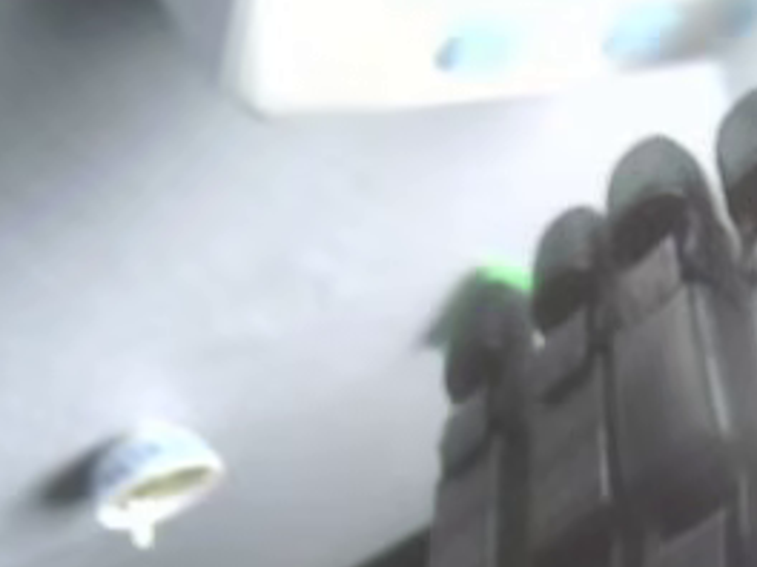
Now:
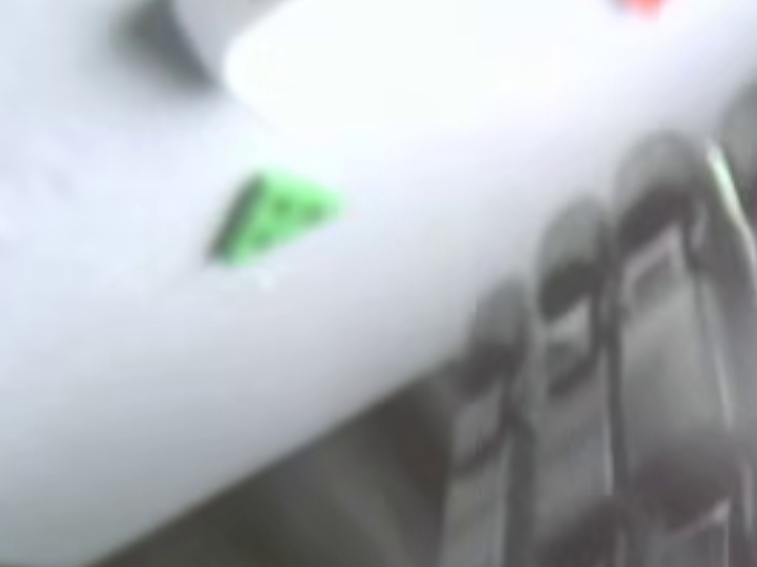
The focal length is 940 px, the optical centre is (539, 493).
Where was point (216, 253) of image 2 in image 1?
[429, 340]
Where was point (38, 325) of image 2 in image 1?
[271, 410]
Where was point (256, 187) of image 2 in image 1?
[473, 281]
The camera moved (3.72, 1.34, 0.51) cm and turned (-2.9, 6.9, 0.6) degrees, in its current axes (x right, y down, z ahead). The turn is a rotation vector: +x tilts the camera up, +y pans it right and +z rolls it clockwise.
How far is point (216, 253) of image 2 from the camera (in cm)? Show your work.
In image 1: (429, 340)
Lens distortion: small
Without the rotation = (429, 340) rotated by (2.9, -6.9, -0.6) degrees = (308, 289)
Disparity in x = 308 - 216 = 92 px
Pixels from centre = 308 - 539 = -231 px
Depth = (focal length × move right - pixels from centre × move ahead) / disparity = (940 × 3.72 - (-231) × 0.51) / 92 = (3496.8 - (-117.81)) / 92 = 3614.61 / 92 = 39.3 cm
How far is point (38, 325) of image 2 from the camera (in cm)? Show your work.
In image 1: (271, 410)
Lens distortion: small
Without the rotation = (271, 410) rotated by (2.9, -6.9, -0.6) degrees = (140, 361)
Disparity in x = 140 - 38 = 102 px
Pixels from centre = 140 - 539 = -399 px
Depth = (focal length × move right - pixels from centre × move ahead) / disparity = (940 × 3.72 - (-399) × 0.51) / 102 = (3496.8 - (-203.49)) / 102 = 3700.29 / 102 = 36.3 cm
